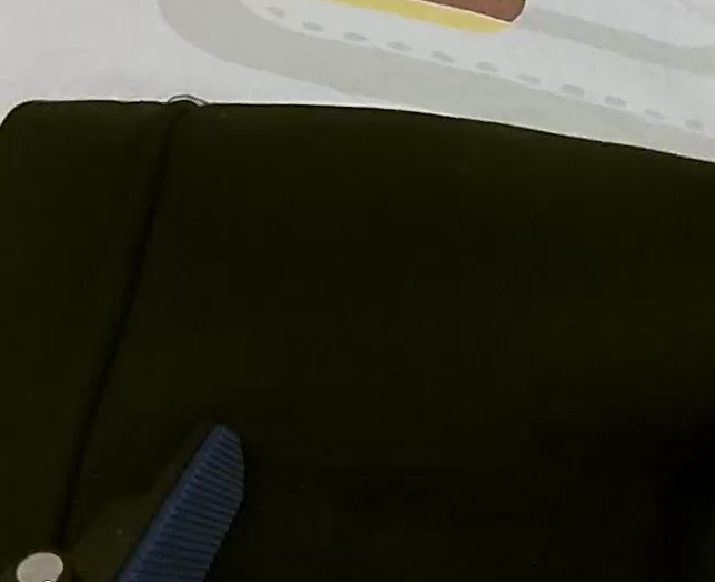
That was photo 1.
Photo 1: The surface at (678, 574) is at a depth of 107 mm.
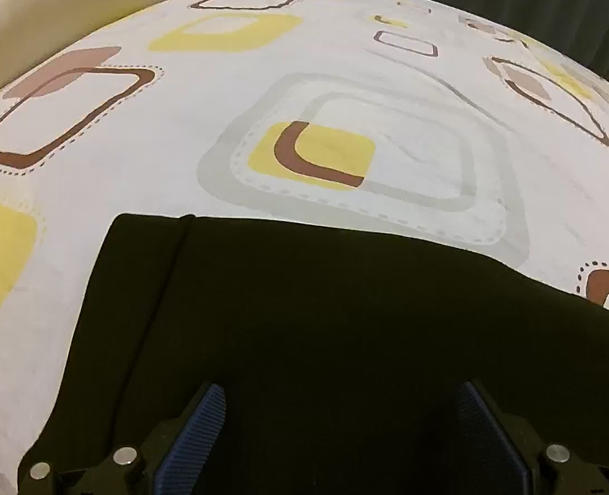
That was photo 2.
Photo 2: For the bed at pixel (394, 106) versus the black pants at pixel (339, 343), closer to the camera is the black pants.
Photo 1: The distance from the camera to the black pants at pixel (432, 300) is 128 mm.
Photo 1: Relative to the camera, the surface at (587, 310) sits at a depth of 125 mm.
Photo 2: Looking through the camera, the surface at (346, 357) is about 126 mm away.
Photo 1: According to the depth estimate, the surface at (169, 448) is 116 mm from the camera.
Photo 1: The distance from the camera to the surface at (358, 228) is 134 mm.
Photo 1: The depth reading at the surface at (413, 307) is 127 mm.
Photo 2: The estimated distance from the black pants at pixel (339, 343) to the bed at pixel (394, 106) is 260 mm.
